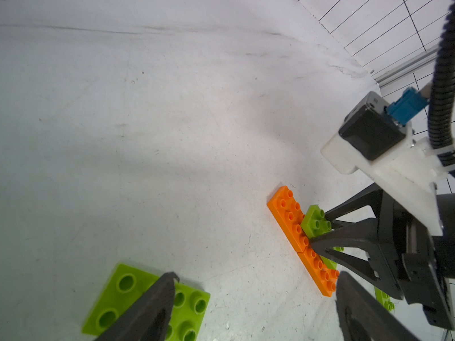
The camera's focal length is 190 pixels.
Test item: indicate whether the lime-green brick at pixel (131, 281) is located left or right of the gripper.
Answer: Left
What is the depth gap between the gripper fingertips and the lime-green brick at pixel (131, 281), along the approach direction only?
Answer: 8 mm
